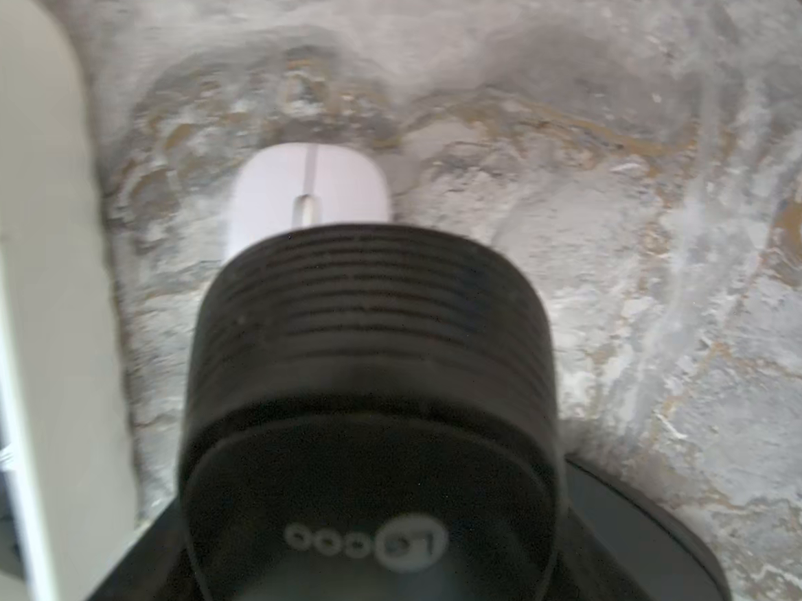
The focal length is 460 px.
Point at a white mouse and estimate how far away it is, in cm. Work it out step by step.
Pixel: (303, 183)
Edges: (229, 208), (381, 171)
Size in pixels = √((381 - 229)² + (208 - 171)²) = 156 px
True size ≈ 5.3 cm
Distance from the camera = focal length × true size / size in pixels = 460 × 5.3 / 156 = 15.6 cm
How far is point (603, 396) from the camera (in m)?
0.184
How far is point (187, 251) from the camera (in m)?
0.180
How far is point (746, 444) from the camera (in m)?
0.185
